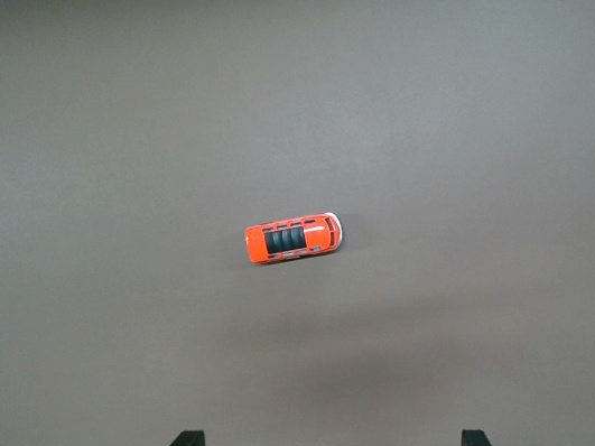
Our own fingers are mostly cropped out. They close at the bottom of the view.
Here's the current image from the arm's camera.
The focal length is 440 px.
Along the tool axis, the small orange-roofed toy bus sits beyond the tool tip by 398 mm.
On the wrist cam picture, the small orange-roofed toy bus is away from where the fingers aim, vertically, by 77 mm up.
Aligning the TCP with the small orange-roofed toy bus requires a shift to the left.
